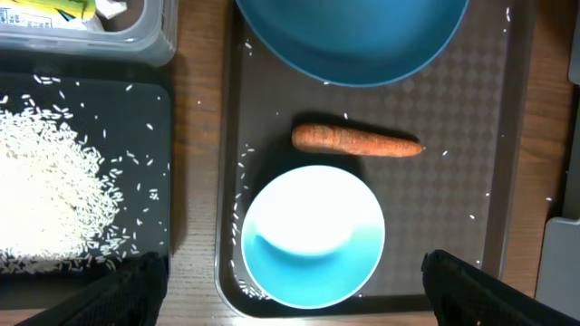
- how far from the carrot stick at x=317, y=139 are the gripper tips right now
Give it in centimetres.
= 16.8
- Please report the distance between the fingertips and the bowl at x=313, y=229. Give it in centimetres.
= 19.1
- How far should the end effector advance along its axis to be level with the black tray at x=456, y=104? Give it in centimetres.
= 22.6
